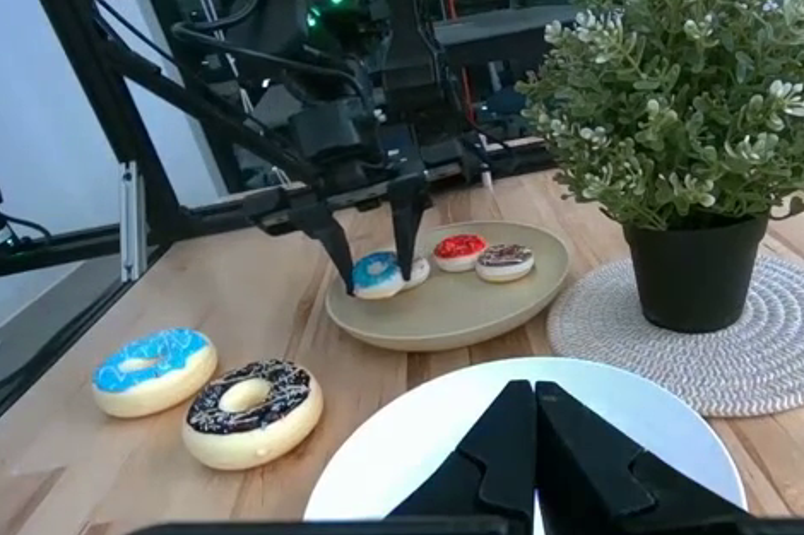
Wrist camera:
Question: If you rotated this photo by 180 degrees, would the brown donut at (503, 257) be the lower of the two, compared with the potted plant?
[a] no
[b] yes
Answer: a

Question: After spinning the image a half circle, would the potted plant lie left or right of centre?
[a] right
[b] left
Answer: b

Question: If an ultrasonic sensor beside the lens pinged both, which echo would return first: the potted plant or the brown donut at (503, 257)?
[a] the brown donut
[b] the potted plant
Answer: b

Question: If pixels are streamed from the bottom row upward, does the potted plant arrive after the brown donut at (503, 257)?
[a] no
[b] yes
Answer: b

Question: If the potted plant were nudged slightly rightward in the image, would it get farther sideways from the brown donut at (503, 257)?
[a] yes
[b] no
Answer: a

